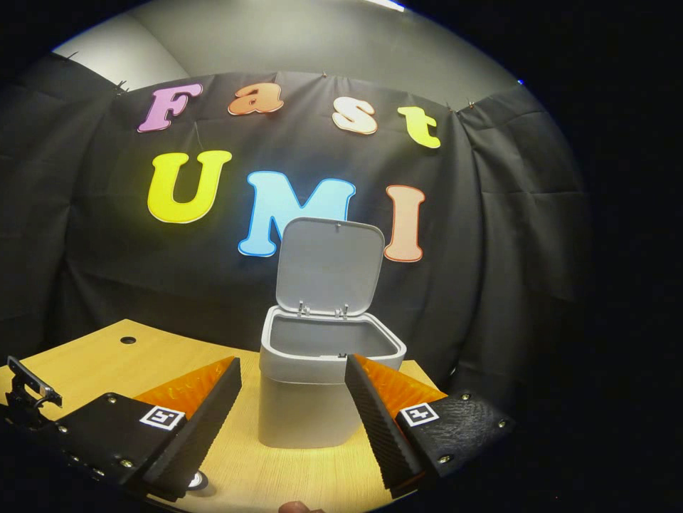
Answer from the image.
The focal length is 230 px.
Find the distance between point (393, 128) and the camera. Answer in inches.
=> About 30.1in
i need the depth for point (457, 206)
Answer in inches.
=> About 32.5in
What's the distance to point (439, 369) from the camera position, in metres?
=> About 0.818m
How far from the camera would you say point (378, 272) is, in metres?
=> About 0.452m
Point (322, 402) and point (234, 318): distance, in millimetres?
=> About 513mm
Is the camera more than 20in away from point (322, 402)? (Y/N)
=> N
